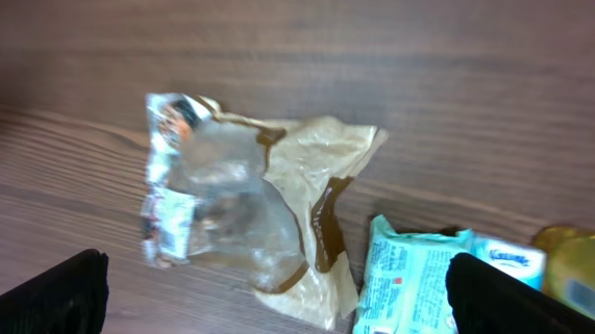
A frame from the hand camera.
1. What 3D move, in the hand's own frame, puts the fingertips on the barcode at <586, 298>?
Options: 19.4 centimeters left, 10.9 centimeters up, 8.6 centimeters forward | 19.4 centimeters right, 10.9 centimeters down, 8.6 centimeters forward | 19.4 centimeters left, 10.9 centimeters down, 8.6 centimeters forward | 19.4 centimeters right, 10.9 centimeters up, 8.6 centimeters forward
19.4 centimeters right, 10.9 centimeters down, 8.6 centimeters forward
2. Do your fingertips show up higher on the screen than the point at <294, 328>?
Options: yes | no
yes
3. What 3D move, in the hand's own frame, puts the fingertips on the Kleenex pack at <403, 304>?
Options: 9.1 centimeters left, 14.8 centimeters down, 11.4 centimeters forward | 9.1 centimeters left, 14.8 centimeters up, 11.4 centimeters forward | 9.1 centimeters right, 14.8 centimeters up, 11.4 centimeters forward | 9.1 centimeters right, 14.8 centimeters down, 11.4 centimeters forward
9.1 centimeters right, 14.8 centimeters down, 11.4 centimeters forward
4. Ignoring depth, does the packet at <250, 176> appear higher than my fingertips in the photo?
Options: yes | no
yes
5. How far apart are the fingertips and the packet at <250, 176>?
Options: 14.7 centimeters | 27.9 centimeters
14.7 centimeters
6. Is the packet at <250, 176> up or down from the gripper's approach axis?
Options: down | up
down
